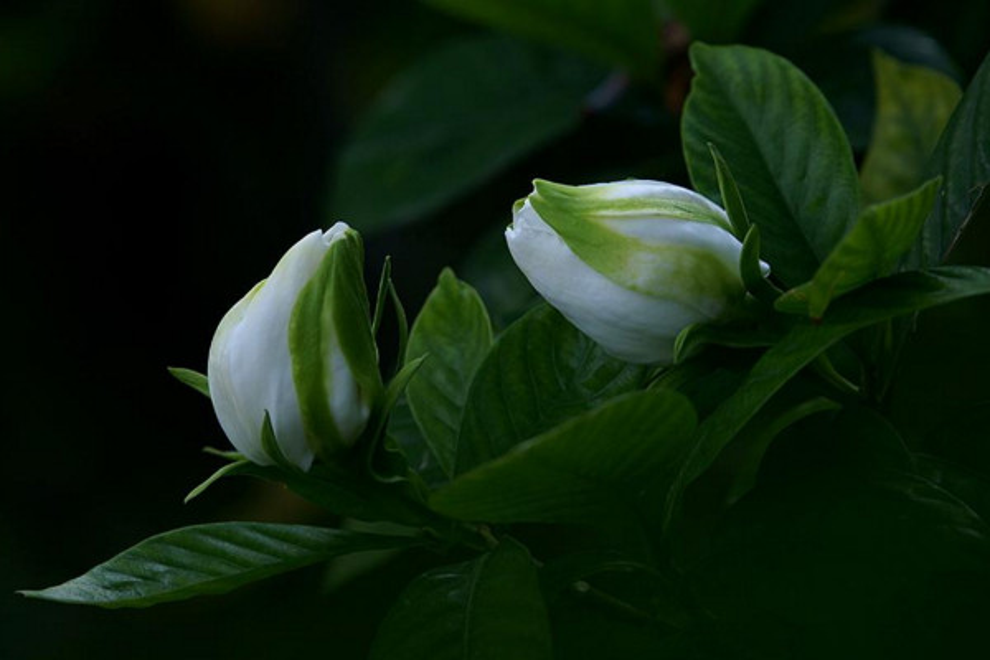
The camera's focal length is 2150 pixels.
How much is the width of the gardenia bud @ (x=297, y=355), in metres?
0.022 metres.
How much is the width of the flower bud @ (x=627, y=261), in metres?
0.022 metres.
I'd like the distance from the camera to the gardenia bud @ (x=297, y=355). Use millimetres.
277 millimetres.
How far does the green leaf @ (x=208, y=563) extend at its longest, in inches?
2.1 inches.
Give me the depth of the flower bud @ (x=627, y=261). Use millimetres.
271 millimetres.
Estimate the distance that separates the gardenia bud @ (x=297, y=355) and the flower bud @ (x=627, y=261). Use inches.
1.7 inches.
